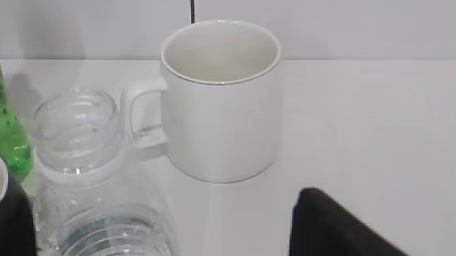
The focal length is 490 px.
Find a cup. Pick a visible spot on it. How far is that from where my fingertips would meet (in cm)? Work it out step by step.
Where the fingertips would meet: pixel (164, 230), depth ≈ 12.1 cm
Cup: pixel (217, 84), depth ≈ 29.5 cm
Ahead = object depth − fingertip depth = 29.5 − 12.1 = 17.4 cm
Right of the fingertips ≈ 3.0 cm
Down from the fingertips ≈ -5.1 cm
Total distance = √(ahead² + right² + down²) = √(17.4² + 3.0² + (-5.1)²) = 18.4 cm
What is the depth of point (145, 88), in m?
0.323
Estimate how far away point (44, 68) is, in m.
0.481
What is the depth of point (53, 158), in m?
0.153
